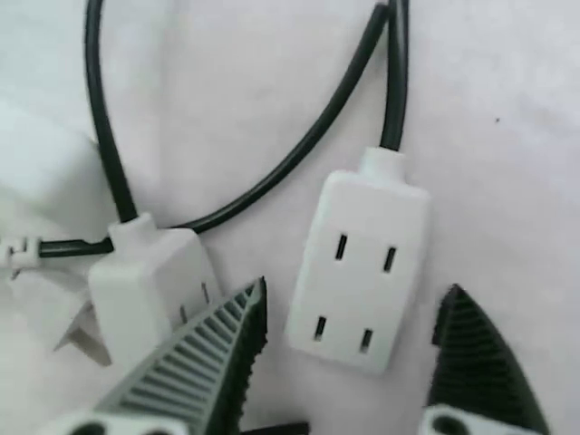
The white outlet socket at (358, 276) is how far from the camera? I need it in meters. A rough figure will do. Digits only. 0.10
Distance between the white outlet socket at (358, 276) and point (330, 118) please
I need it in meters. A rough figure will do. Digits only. 0.04
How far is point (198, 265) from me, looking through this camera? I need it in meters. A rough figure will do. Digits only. 0.12
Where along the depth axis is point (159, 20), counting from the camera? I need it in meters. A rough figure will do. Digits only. 0.11
